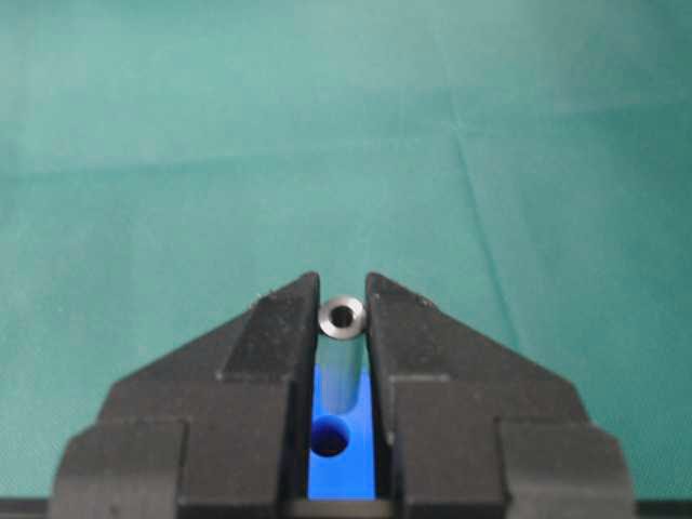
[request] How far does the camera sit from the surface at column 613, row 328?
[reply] 291 millimetres.
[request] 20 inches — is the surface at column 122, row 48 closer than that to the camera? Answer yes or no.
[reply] Yes.
